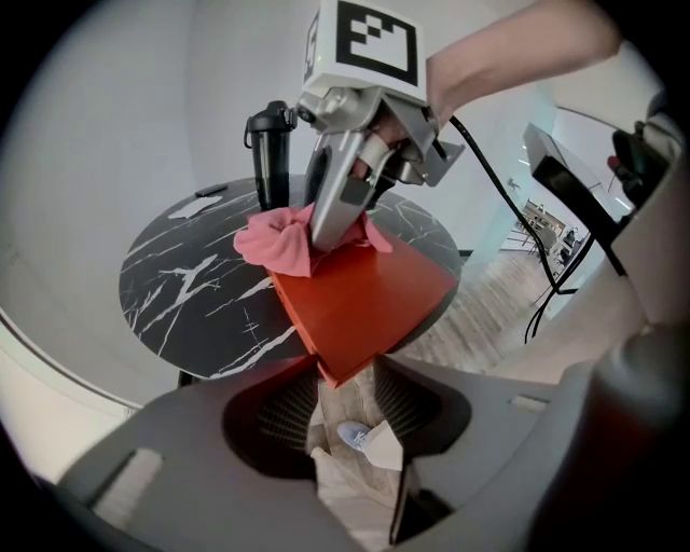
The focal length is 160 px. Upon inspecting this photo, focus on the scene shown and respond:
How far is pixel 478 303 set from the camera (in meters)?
1.231

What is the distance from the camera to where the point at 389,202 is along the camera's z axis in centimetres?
47.8

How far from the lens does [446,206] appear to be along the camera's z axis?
1.190m

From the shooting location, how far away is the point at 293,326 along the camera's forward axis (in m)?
0.137

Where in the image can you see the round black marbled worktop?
(183, 291)

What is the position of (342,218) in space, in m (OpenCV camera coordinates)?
(-0.002, -0.042, 0.118)

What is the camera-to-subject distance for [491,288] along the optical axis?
1.429 m

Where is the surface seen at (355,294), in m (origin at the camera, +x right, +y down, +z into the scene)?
(0.008, 0.016, 0.124)

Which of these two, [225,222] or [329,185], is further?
[225,222]

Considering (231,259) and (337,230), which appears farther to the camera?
(231,259)

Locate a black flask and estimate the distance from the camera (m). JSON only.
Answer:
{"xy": [270, 150], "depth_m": 0.247}

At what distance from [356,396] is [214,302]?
751 millimetres

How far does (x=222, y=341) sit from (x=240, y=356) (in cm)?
2.4

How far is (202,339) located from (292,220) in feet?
0.443

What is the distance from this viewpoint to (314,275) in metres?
0.131

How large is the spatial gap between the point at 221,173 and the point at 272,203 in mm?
783

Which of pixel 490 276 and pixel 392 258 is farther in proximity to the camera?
pixel 490 276

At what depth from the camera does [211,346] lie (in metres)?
0.109

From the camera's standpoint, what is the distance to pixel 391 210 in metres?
0.411
